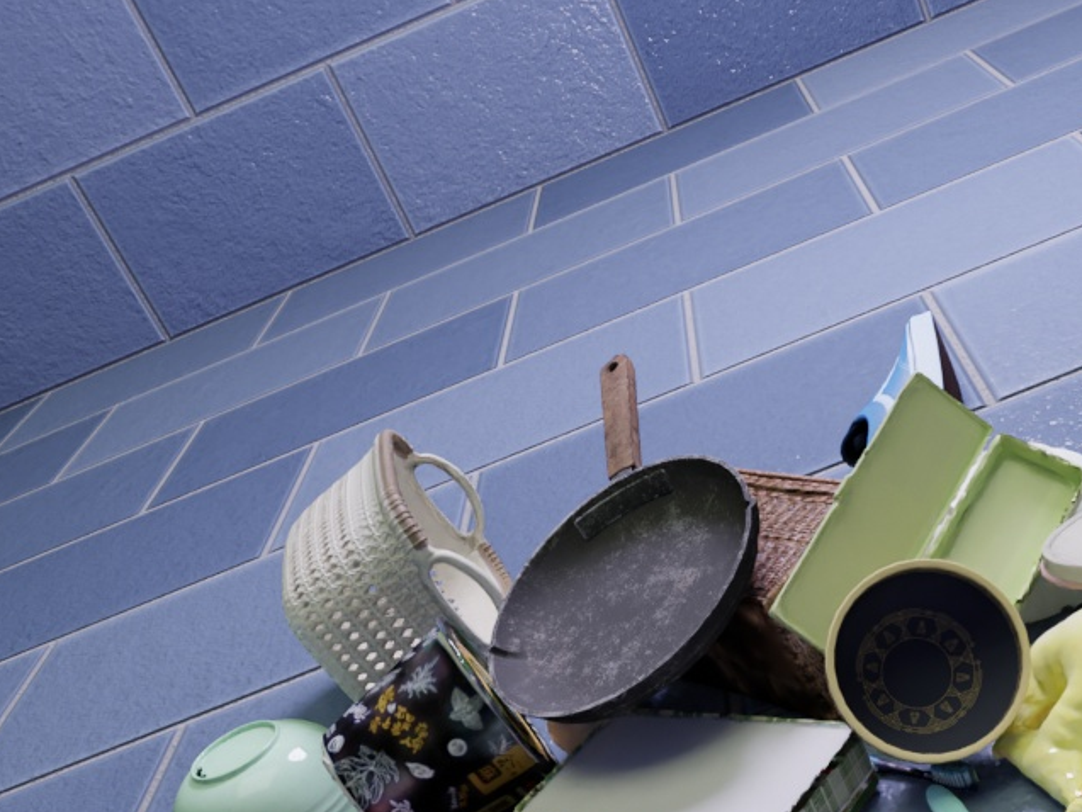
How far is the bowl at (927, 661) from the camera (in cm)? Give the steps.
Edge pixels: (824, 656), (1029, 656)
True size ≈ 11.5 cm
Size in pixels = 1029 − 824 = 205 px
Focal length ≈ 1560 px
Distance = focal length × true size / size in pixels = 1560 × 11.5 / 205 = 87.5 cm
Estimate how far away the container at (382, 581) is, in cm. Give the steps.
Edge pixels: (385, 431), (482, 640)
True size ≈ 18.0 cm
Size in pixels = √((482 − 385)² + (640 − 431)²) = 230 px
Distance = focal length × true size / size in pixels = 1560 × 18.0 / 230 = 122.1 cm
